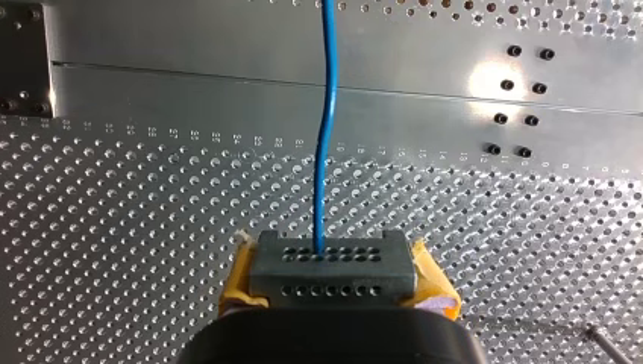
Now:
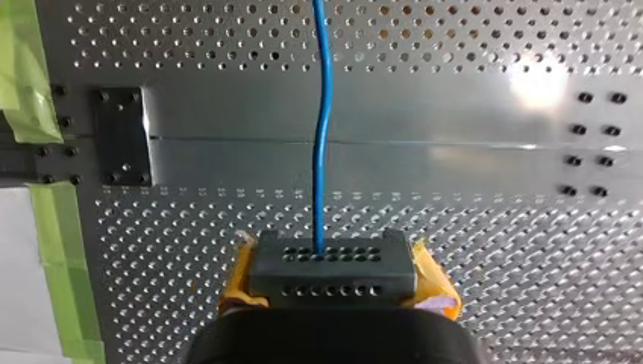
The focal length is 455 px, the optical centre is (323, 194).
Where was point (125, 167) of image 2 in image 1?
[22, 95]
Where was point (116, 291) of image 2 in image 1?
[11, 236]
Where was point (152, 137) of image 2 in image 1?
[54, 63]
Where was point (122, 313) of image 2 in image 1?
[17, 260]
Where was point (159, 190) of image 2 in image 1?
[61, 123]
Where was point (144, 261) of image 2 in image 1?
[44, 203]
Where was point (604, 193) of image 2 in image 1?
[527, 154]
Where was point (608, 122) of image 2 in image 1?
[536, 78]
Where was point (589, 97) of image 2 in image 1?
[517, 51]
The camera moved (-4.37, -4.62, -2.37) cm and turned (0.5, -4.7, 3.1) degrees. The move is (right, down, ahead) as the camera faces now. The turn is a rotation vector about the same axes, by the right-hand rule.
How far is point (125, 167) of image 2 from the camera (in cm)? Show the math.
Match in image 1: (22, 95)
Lens distortion: small
Without the rotation = (22, 95) rotated by (-0.5, 4.7, -3.1) degrees = (69, 118)
Shift in x = 69 − 125 = -56 px
Pixels from centre = 69 − 323 = -254 px
Depth = (focal length × move right − pixels from centre × move ahead) / shift = (455 × (-4.37) − (-254) × (-2.37)) / (-56) = (-1988.35 − 601.98) / (-56) = -2590.33 / (-56) = 46.3 cm
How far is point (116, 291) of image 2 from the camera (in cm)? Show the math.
Match in image 1: (11, 236)
Lens distortion: small
Without the rotation = (11, 236) rotated by (-0.5, 4.7, -3.1) degrees = (65, 253)
Shift in x = 65 − 116 = -51 px
Pixels from centre = 65 − 323 = -258 px
Depth = (focal length × move right − pixels from centre × move ahead) / shift = (455 × (-4.37) − (-258) × (-2.37)) / (-51) = (-1988.35 − 611.46) / (-51) = -2599.81 / (-51) = 51.0 cm
